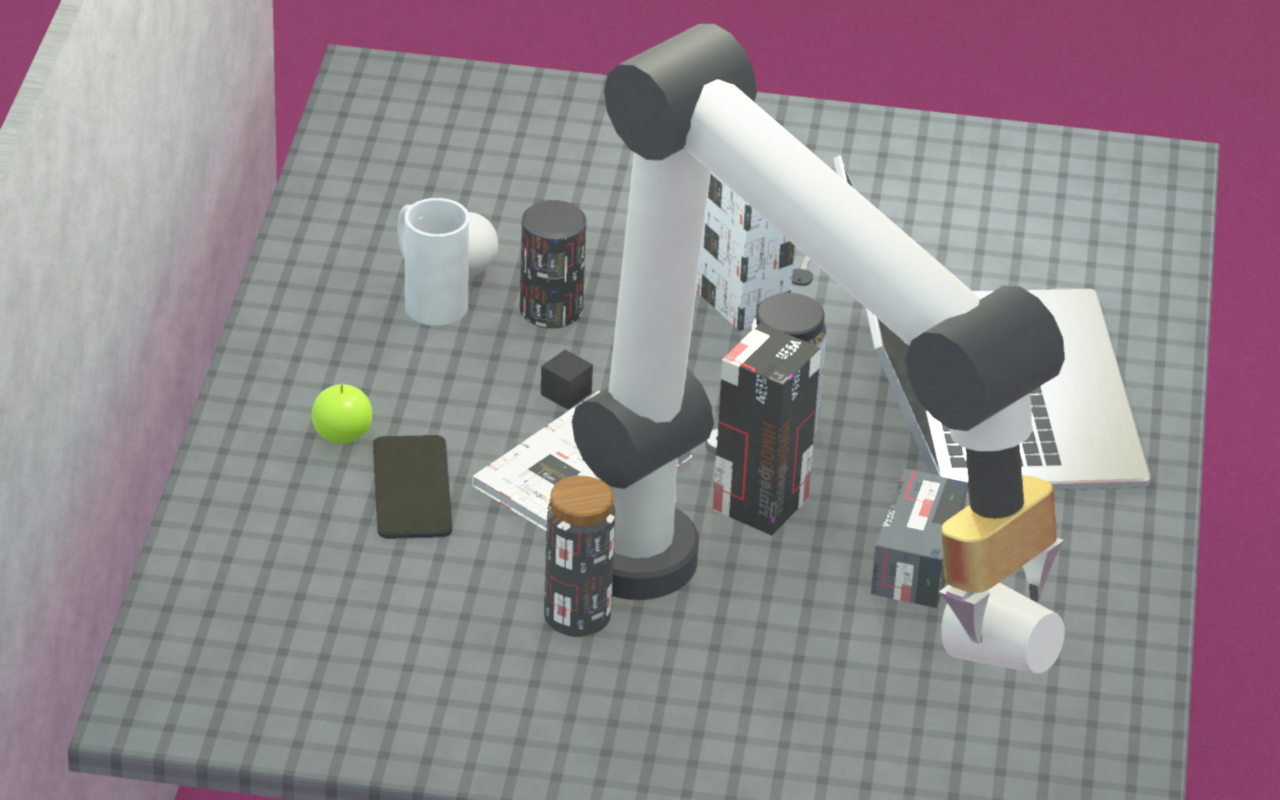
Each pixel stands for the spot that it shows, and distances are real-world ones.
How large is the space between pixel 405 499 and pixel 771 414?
376 mm

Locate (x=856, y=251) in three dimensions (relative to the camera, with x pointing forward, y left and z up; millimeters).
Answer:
(3382, -182, 125)

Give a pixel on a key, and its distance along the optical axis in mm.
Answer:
(802, 274), 4235 mm

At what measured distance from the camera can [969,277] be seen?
424.8 cm

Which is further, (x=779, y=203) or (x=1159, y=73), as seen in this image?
(x=1159, y=73)

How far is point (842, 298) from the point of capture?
13.815ft

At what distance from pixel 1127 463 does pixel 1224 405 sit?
118.0cm

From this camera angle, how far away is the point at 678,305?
362.9cm

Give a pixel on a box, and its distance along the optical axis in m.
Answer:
[766,428], 3.833 m

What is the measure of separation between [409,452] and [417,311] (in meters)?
0.223

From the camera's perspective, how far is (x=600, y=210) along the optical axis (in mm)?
4317

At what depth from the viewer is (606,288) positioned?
420.9cm

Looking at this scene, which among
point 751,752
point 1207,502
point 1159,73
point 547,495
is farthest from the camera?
point 1159,73

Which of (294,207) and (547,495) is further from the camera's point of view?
(294,207)

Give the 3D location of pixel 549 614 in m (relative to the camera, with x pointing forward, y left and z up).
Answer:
(3.776, 0.085, -0.201)

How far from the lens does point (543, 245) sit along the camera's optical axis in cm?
408.2

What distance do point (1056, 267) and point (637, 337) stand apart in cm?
76.3

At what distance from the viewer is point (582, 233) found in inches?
161.11

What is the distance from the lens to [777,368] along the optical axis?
3.808 metres
